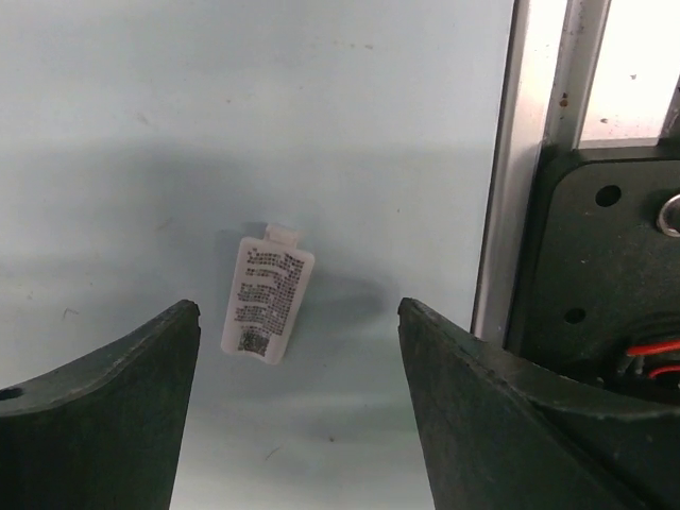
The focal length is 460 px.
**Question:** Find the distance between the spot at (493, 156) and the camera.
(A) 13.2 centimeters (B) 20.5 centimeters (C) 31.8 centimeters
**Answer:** A

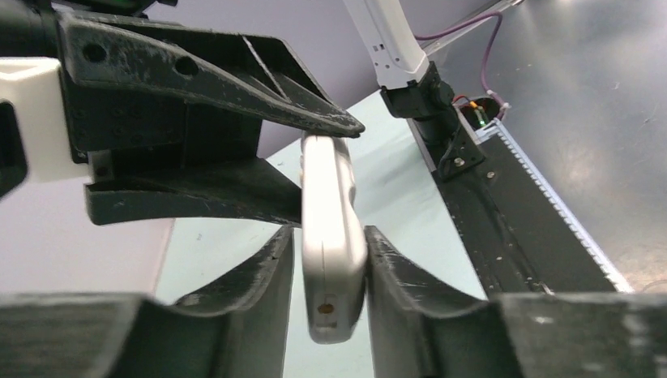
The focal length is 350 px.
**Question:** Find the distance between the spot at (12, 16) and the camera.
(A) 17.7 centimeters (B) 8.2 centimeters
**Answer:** A

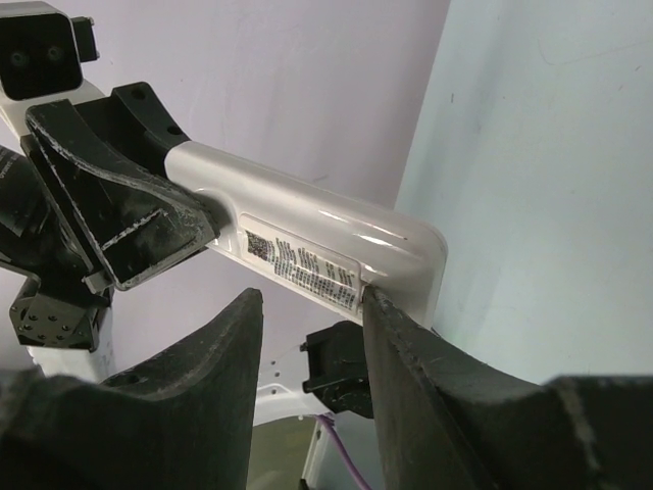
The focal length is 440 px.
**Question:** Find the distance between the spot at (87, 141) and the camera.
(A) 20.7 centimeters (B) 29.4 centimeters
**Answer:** A

